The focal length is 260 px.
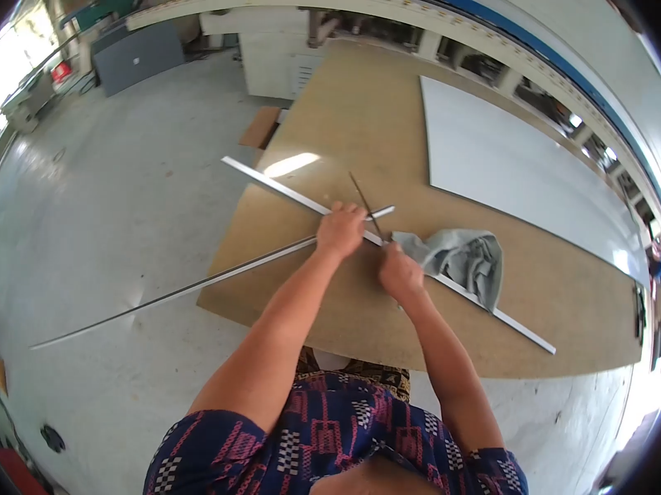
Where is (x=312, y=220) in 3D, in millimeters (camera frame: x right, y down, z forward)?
(-38, -57, 545)

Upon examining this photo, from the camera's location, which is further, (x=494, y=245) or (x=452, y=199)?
(x=452, y=199)

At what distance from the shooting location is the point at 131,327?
90.0 centimetres

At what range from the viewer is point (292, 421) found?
19.8 centimetres

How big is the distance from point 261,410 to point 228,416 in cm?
3.4

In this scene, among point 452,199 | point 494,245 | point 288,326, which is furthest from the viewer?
point 452,199

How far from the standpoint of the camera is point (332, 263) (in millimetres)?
432

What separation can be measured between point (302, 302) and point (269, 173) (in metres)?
0.37

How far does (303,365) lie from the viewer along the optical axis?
491 mm

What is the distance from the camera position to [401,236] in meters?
0.53

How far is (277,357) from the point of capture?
0.26 meters

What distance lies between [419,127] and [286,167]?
39.5 cm

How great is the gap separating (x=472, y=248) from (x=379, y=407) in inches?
17.37

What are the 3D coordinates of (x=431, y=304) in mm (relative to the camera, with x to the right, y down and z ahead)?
(166, 95, 388)

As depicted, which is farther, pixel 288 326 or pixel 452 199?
pixel 452 199

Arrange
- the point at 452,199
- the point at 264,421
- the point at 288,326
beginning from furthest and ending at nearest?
the point at 452,199 → the point at 288,326 → the point at 264,421

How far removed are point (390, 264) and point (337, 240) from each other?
0.345ft

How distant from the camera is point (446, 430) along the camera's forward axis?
22.7 cm

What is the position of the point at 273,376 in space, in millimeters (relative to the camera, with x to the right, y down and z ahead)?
(-57, 137, 238)

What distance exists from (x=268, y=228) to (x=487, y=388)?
1.28 meters

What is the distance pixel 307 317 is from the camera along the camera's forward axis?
0.34m

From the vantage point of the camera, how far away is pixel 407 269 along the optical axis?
0.43 meters
